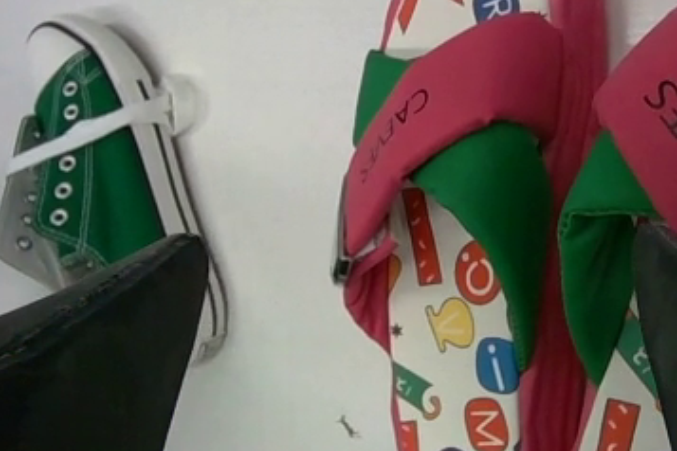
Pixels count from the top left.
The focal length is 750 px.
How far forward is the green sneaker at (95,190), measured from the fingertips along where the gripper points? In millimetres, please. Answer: 185 mm
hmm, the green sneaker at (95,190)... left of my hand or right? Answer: left
